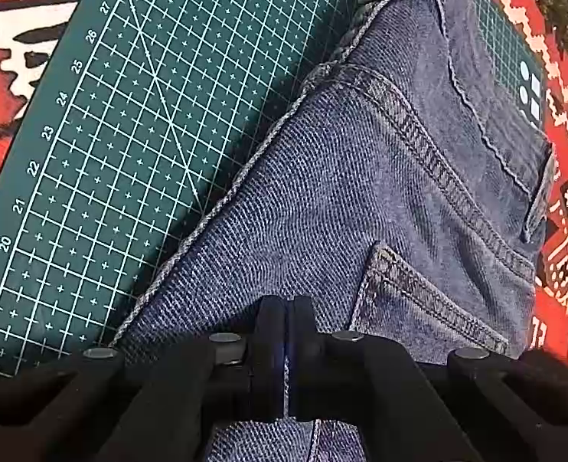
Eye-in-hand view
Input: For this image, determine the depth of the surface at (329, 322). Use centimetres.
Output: It's about 17.9 cm away.
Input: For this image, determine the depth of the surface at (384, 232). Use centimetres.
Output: It's about 19.1 cm away.
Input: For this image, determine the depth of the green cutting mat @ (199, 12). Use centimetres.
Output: It's about 17.0 cm away.
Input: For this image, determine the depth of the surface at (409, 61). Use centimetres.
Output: It's about 18.2 cm away.
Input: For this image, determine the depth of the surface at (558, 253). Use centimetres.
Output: It's about 37.1 cm away.
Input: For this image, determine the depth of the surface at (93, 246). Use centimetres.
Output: It's about 14.4 cm away.
